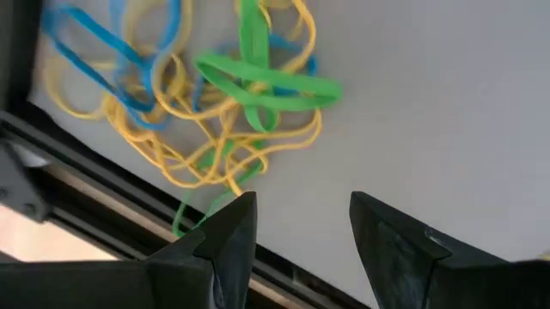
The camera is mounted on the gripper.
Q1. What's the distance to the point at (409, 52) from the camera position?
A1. Close to 13 cm.

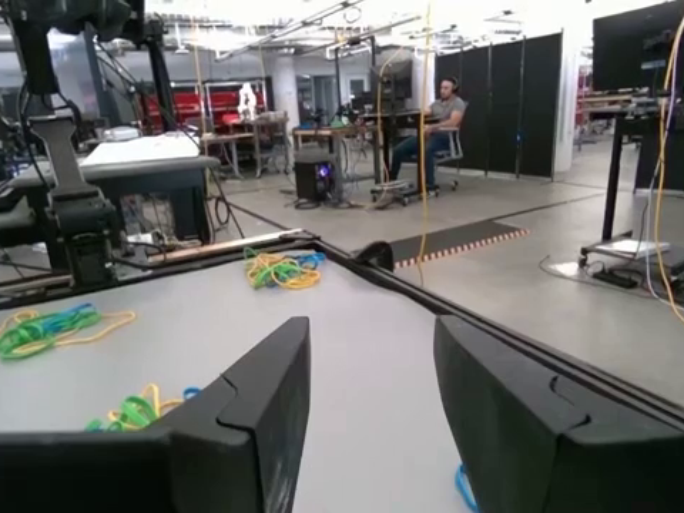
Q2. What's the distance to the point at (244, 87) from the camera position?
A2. Close to 486 cm.

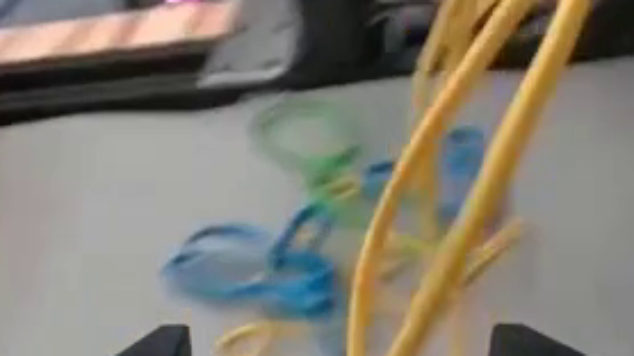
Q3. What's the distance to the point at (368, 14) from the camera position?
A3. Close to 43 cm.

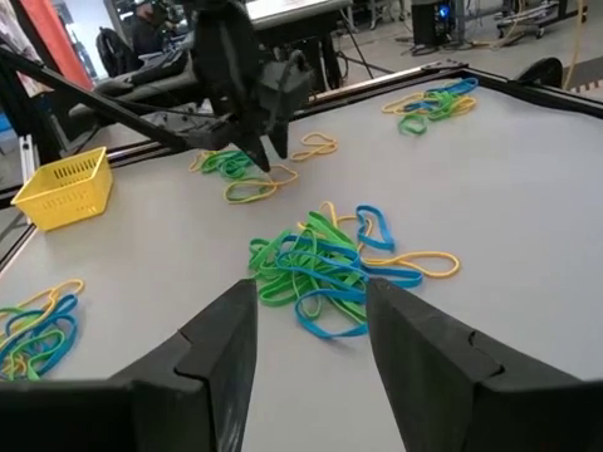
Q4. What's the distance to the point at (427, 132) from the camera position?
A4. Close to 55 cm.

